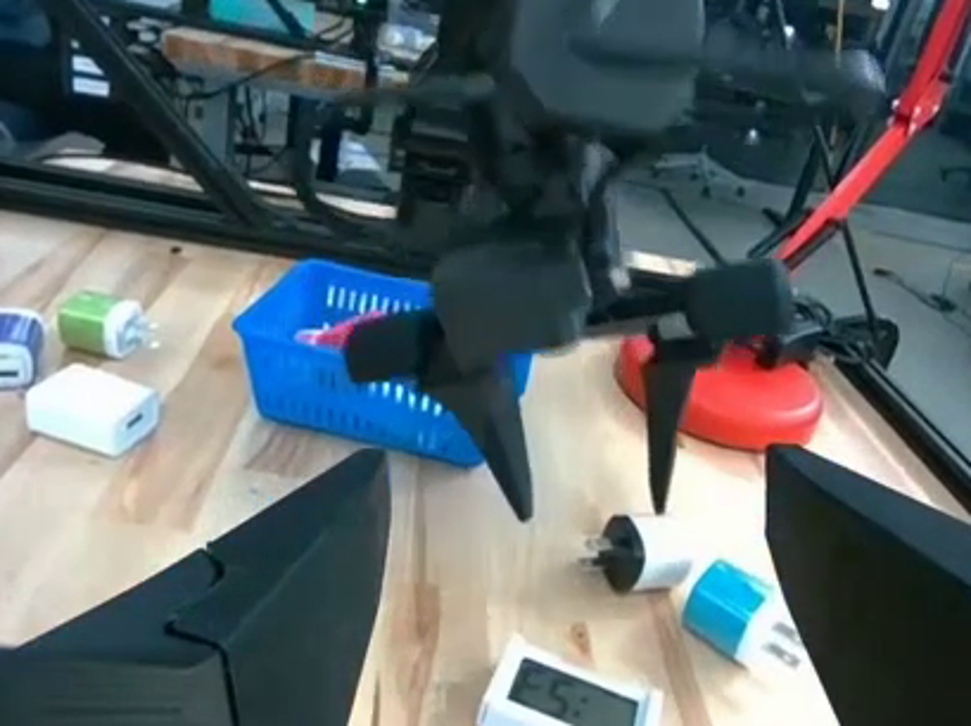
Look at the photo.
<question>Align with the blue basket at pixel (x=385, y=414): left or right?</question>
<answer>left</answer>
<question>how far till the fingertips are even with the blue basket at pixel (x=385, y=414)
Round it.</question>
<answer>approx. 28 centimeters</answer>
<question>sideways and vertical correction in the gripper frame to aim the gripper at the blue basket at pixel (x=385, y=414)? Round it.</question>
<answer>left: 8 centimeters, down: 12 centimeters</answer>
